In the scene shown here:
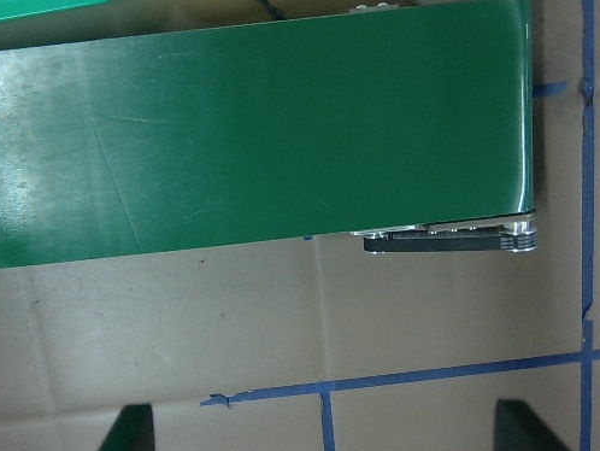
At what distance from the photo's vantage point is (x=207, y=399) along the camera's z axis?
0.504m

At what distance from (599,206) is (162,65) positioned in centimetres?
37.5

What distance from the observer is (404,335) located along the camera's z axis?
0.498 m

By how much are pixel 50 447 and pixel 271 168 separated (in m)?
0.343

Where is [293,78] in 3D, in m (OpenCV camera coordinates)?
(-0.005, -0.099, 0.372)

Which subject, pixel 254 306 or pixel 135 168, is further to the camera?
pixel 254 306

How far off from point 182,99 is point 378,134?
0.136 meters

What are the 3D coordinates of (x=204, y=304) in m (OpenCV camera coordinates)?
(-0.083, 0.068, 0.482)

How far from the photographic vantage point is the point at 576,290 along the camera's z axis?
49.7 centimetres

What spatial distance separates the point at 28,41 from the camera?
0.422 m

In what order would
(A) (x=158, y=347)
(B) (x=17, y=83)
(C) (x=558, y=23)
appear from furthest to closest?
(A) (x=158, y=347) > (C) (x=558, y=23) > (B) (x=17, y=83)

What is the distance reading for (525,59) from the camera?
377 millimetres

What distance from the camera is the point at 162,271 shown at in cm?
47.3

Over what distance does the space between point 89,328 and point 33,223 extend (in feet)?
0.437

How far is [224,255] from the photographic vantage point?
0.472 metres

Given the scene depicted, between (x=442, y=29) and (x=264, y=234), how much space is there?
184mm

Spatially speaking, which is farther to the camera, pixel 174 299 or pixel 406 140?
pixel 174 299

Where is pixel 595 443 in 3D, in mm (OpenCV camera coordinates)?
(278, 205, 536)

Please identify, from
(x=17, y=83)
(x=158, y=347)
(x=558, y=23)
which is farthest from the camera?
(x=158, y=347)

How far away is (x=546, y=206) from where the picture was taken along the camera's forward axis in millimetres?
477

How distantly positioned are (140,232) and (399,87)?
0.675ft

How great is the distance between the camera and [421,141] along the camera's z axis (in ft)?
1.270
